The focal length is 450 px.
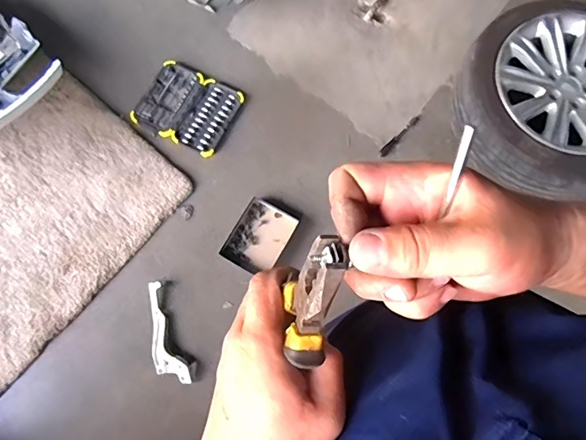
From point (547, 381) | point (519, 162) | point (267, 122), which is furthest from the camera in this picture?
point (267, 122)

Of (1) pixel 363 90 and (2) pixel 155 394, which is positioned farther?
(1) pixel 363 90

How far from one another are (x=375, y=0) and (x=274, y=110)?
650 millimetres

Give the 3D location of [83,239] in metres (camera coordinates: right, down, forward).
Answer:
(-0.679, 0.062, 1.452)

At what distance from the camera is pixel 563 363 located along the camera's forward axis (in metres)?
0.230

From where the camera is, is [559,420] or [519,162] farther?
[519,162]

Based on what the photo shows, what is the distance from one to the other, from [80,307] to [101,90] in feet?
2.484

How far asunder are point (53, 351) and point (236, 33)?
1254 mm

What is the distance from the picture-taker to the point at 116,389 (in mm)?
1342

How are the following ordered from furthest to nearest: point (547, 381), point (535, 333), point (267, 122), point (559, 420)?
point (267, 122) → point (535, 333) → point (547, 381) → point (559, 420)

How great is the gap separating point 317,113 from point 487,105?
0.553 meters

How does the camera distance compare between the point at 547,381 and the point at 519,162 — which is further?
the point at 519,162

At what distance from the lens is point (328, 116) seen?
1.583 metres

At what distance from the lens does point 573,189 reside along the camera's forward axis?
130.5 centimetres

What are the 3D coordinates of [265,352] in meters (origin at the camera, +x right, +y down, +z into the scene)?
(-0.017, 0.080, 0.274)

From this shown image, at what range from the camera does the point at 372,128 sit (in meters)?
1.571

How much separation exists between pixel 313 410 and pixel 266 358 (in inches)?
1.65

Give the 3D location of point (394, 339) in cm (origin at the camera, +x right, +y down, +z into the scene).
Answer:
(6.8, 8.0, 30.1)

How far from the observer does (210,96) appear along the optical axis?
159.0 centimetres

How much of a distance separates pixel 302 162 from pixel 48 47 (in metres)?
1.039

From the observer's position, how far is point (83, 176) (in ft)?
4.955

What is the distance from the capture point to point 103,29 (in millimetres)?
1605

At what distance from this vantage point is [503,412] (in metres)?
0.212
